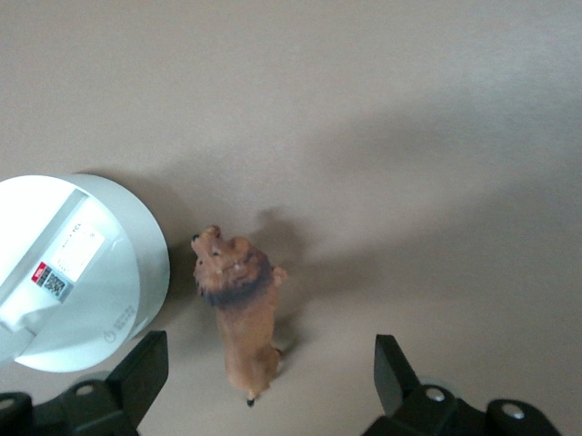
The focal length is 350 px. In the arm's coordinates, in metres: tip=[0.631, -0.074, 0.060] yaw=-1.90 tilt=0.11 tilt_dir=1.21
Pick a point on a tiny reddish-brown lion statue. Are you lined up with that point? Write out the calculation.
Tiny reddish-brown lion statue: at (238, 308)
Where the gripper would land: (288, 310)
Offset right in the image ≈ -0.013 m
Offset up in the image ≈ 0.024 m
Image right, in the arm's axes = (cos(yaw), sin(yaw)) = (cos(-1.90), sin(-1.90)) = (-0.323, -0.946)
Image up, in the arm's axes = (-sin(yaw), cos(yaw)) = (0.946, -0.323)
Move = offset right × image right + offset up × image up = -0.013 × (-0.323, -0.946) + 0.024 × (0.946, -0.323) = (0.027, 0.005) m
Goal = tip + move = (0.631, -0.074) + (0.027, 0.005) = (0.658, -0.069) m
Length of the move = √(0.027² + 0.005²) = 0.027 m
Lined up (within 0.02 m)? 0.027 ≥ 0.02, so no
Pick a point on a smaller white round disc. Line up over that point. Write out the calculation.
Smaller white round disc: at (81, 272)
Where the gripper would land: (288, 310)
Offset right in the image ≈ -0.120 m
Offset up in the image ≈ 0.030 m
Image right, in the arm's axes = (cos(yaw), sin(yaw)) = (cos(-1.90), sin(-1.90)) = (-0.323, -0.946)
Image up, in the arm's axes = (-sin(yaw), cos(yaw)) = (0.946, -0.323)
Move = offset right × image right + offset up × image up = -0.120 × (-0.323, -0.946) + 0.030 × (0.946, -0.323) = (0.067, 0.104) m
Goal = tip + move = (0.631, -0.074) + (0.067, 0.104) = (0.698, 0.030) m
Length of the move = √(0.067² + 0.104²) = 0.124 m
Lined up before moving (within 0.02 m)? 0.124 ≥ 0.02, so no
